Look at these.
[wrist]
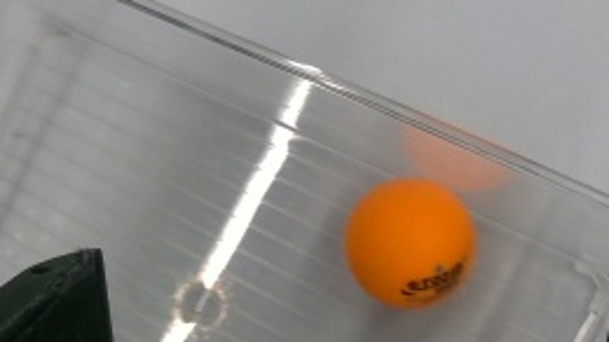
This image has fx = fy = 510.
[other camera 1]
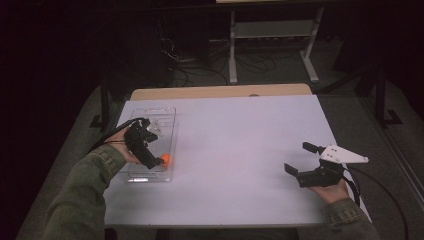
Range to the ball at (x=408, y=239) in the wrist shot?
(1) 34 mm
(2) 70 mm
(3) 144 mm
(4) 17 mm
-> 3
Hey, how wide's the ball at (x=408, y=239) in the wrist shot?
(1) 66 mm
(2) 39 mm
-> 2
